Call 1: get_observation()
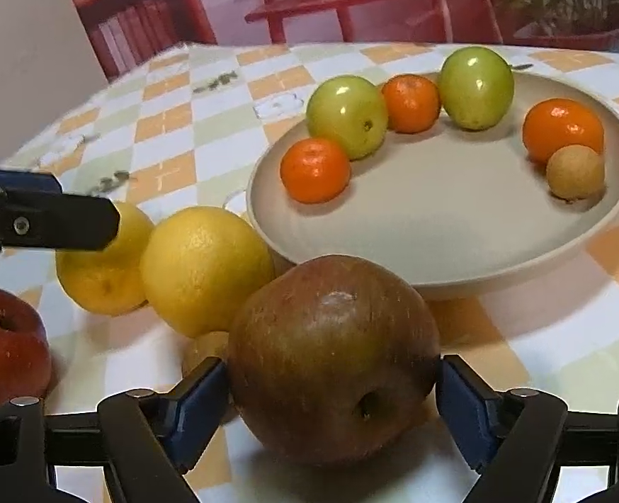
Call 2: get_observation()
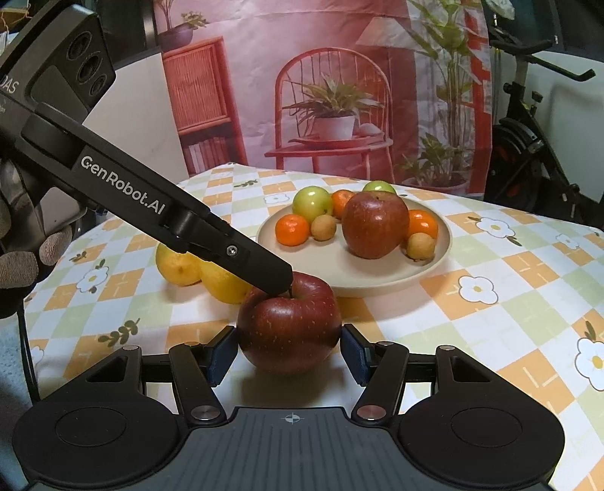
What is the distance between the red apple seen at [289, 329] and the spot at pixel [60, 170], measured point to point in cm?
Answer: 11.0 cm
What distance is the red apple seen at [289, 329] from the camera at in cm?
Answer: 12.3 cm
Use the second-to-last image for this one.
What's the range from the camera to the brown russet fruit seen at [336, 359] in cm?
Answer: 11.9 cm
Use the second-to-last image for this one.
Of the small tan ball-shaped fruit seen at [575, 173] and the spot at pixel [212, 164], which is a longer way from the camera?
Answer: the spot at pixel [212, 164]
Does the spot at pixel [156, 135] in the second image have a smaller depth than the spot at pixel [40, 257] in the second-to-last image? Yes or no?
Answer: no
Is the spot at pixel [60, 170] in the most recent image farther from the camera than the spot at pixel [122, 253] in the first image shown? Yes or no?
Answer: no
